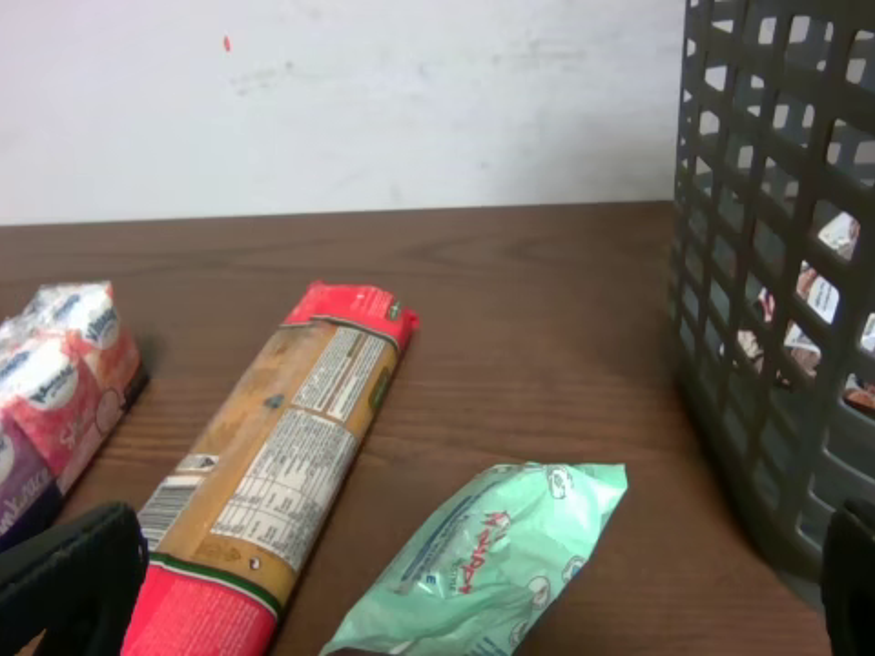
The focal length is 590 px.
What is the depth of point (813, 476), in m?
0.214
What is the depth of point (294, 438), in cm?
30.5
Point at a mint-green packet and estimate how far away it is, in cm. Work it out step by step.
Location: (493, 556)
Edges: (427, 521), (539, 615)
Apparent span = sqrt((539 - 427)**2 + (615 - 521)**2) = 146 px
True span ~ 5.5 cm
Depth = focal length * true span / apparent span = 590 * 5.5 / 146 = 22.2 cm
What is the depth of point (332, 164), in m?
0.592
